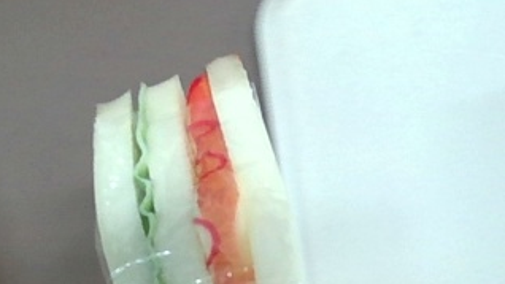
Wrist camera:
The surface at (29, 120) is 0.00 m above the table.
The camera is 0.38 m above the table.
